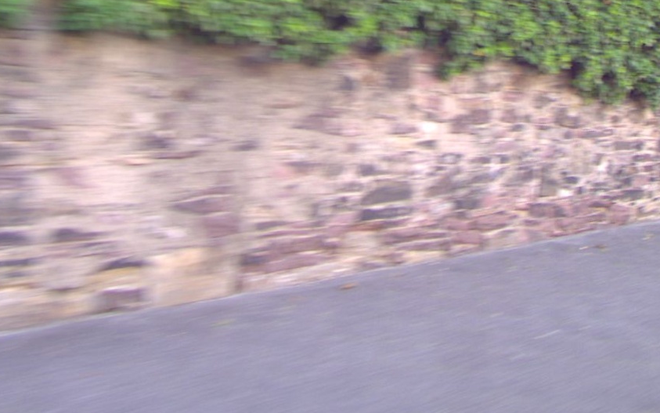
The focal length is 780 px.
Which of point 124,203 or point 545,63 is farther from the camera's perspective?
point 545,63

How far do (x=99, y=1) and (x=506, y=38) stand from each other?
11.1 feet

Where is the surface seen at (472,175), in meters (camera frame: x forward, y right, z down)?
(6.44, 1.19, -0.25)

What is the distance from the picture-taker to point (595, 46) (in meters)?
6.78

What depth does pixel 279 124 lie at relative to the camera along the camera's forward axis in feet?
16.9

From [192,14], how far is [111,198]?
1.12 meters

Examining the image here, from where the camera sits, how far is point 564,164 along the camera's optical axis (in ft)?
23.6

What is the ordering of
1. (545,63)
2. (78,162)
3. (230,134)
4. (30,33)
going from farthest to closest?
1. (545,63)
2. (230,134)
3. (78,162)
4. (30,33)

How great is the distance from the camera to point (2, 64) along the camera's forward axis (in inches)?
160

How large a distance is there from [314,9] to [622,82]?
367 centimetres

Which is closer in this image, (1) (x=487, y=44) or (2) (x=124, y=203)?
(2) (x=124, y=203)

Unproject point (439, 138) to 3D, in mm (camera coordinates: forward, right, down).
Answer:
(6120, 869, -516)

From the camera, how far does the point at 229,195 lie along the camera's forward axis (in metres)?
4.99

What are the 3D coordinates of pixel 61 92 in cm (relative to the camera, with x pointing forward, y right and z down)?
(424, -146, -60)

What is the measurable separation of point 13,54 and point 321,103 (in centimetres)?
204

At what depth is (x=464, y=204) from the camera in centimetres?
641

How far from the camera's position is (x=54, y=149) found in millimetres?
4279

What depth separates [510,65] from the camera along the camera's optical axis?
6.56 meters

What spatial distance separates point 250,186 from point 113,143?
0.96 metres

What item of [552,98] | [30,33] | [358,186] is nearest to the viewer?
[30,33]

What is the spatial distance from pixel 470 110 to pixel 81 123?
322cm

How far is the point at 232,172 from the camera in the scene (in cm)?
501

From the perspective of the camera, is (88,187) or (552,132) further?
(552,132)
